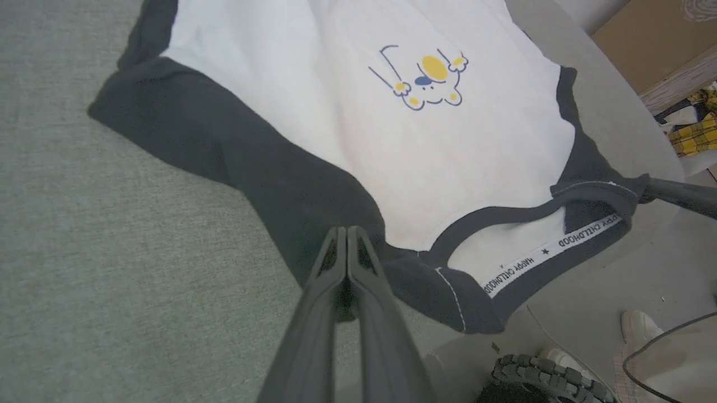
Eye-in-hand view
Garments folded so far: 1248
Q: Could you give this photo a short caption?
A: A robot gripper reaches toward a small white and dark grey shirt lying on a grey surface.
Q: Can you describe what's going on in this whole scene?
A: A white shirt with dark grey sleeves and a cartoon animal print is spread on a grey fabric-like surface, with gripper fingers close to it in the foreground. A second dark tool touches the shirt from the right. Beyond the surface there are a brown cardboard box, some plaid fabric, a cable and what looks like a pale shoe on the floor.
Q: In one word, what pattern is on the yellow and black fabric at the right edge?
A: Plaid
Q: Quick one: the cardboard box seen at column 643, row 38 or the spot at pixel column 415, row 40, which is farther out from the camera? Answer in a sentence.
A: Comparing the cardboard box seen at column 643, row 38 and the spot at pixel column 415, row 40, the more distant object is the cardboard box seen at column 643, row 38.
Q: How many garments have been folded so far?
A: 1248 garments
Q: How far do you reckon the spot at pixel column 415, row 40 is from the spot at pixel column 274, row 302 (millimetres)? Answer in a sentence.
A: The spot at pixel column 274, row 302 lies at a distance from the spot at pixel column 415, row 40 of about 218 millimetres.
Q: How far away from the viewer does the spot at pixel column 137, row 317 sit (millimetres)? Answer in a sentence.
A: Relative to the camera, the spot at pixel column 137, row 317 sits at a depth of 119 millimetres.
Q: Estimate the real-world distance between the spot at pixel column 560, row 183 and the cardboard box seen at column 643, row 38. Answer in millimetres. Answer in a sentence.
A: The distance separating the spot at pixel column 560, row 183 and the cardboard box seen at column 643, row 38 is roughly 933 millimetres.
